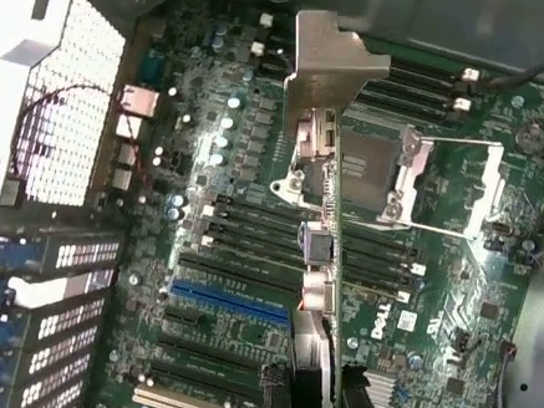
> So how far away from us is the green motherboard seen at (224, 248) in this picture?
Approximately 35.1 cm
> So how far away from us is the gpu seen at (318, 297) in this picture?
Approximately 15.2 cm
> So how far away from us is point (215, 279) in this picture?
Approximately 35.2 cm
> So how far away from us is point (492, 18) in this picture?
Approximately 28.2 cm
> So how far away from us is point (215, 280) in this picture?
Approximately 35.2 cm
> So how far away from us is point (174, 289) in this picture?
Approximately 34.6 cm
